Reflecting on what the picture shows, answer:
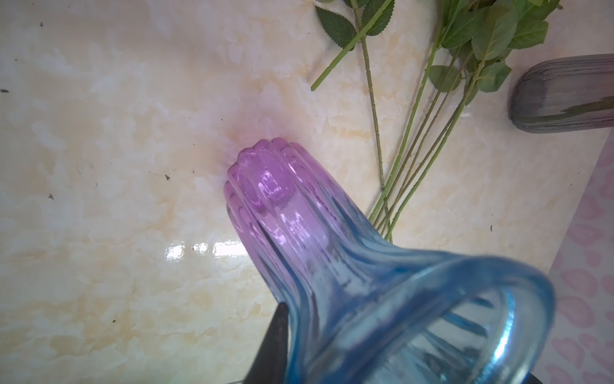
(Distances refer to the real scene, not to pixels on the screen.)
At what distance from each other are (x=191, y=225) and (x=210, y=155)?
0.256ft

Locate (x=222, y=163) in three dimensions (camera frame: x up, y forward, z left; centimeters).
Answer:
(2.9, 23.7, 8.4)

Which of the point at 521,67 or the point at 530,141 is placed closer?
the point at 521,67

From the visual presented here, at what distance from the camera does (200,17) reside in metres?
0.199

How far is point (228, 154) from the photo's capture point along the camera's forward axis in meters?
0.236

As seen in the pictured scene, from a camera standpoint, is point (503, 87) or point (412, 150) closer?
point (412, 150)

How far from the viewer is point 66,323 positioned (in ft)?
0.742

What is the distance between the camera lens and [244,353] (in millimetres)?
310

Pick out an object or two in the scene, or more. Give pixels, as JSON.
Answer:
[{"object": "purple vase", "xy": [282, 205]}]

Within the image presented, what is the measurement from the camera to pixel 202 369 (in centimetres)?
29.4

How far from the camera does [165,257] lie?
24.2 centimetres

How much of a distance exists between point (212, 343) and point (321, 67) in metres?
0.357

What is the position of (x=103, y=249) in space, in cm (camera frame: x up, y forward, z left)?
(-5.6, 22.1, 20.1)

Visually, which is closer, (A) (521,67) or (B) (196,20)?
(B) (196,20)

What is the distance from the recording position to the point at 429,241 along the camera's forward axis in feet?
1.241

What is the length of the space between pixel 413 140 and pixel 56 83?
0.394m

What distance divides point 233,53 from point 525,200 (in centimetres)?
60.2

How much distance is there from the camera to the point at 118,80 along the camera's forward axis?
19.2cm
